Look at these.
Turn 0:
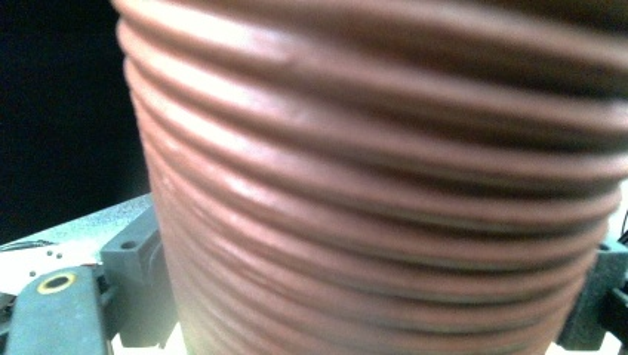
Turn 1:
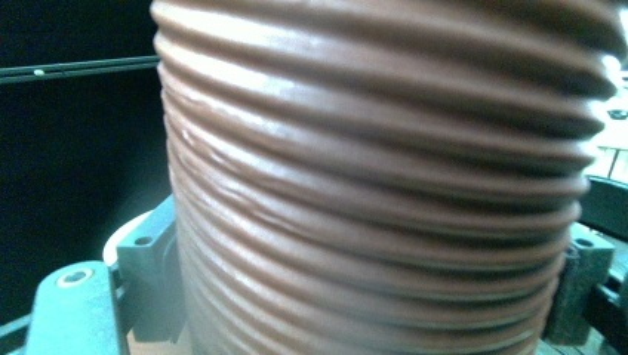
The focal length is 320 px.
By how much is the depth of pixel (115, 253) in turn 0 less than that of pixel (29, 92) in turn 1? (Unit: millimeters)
899 mm
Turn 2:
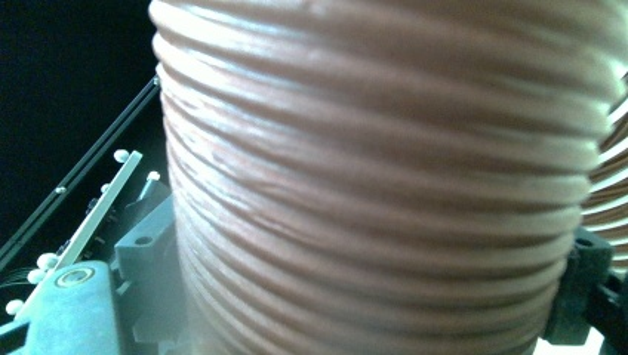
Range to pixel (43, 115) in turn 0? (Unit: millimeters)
Approx. 945 mm
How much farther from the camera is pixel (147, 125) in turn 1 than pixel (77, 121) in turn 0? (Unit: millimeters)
219 mm
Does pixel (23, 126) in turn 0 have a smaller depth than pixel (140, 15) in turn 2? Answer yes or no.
Yes
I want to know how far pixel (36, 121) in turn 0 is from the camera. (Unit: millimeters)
Approx. 940 mm
